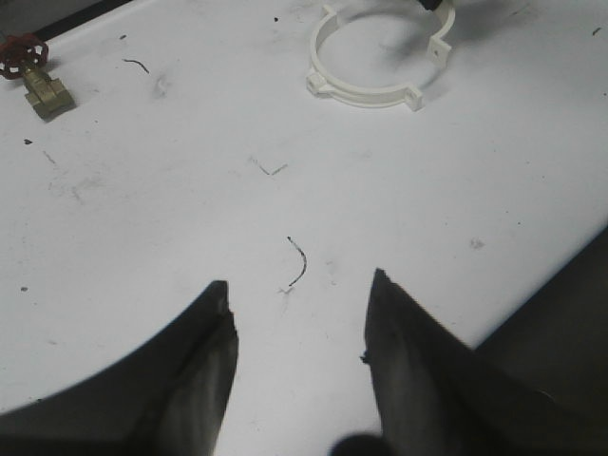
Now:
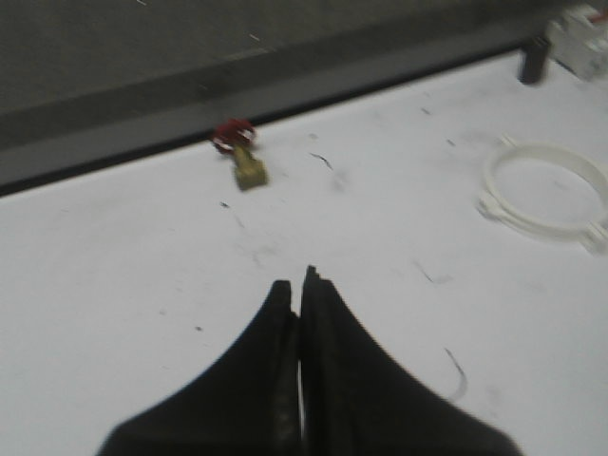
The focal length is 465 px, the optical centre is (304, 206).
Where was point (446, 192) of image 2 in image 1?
[275, 76]
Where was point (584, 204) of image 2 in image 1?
[408, 62]
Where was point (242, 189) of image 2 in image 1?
[45, 118]
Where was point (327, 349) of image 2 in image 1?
on the gripper
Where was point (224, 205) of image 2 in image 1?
[27, 142]
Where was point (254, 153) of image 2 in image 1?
[51, 72]
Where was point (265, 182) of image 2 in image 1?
[72, 104]
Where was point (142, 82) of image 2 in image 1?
out of view
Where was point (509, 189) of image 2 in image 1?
[337, 60]
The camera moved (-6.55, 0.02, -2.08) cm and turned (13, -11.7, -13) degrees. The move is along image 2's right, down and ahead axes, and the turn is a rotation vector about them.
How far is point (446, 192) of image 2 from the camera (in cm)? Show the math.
Same point in image 1: (275, 76)
Lens distortion: small
Without the rotation = (275, 76) rotated by (-13, 11.7, 13) degrees = (387, 191)
Shift in x = 387 - 446 = -59 px
Pixels from centre = 387 - 304 = 83 px
Depth = (focal length * move right - pixels from centre * move ahead) / shift = (465 * (-6.55) - 83 * (-2.08)) / (-59) = (-3045.75 - (-172.64)) / (-59) = -2873.11 / (-59) = 48.7 cm
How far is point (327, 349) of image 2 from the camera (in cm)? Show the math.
Same point in image 1: it moves with the camera, so can't triangulate
Estimated depth ~ 8.4 cm
